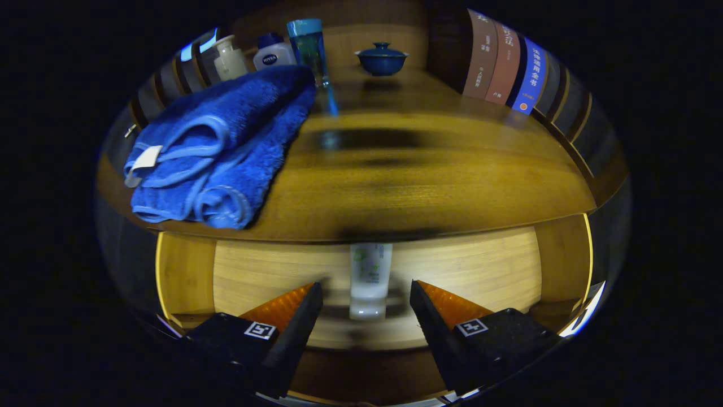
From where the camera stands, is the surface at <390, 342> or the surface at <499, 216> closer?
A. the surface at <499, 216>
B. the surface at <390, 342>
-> A. the surface at <499, 216>
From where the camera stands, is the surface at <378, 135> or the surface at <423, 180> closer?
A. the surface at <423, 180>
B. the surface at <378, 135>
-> A. the surface at <423, 180>
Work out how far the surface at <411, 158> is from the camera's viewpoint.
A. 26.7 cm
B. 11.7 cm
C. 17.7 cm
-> B. 11.7 cm
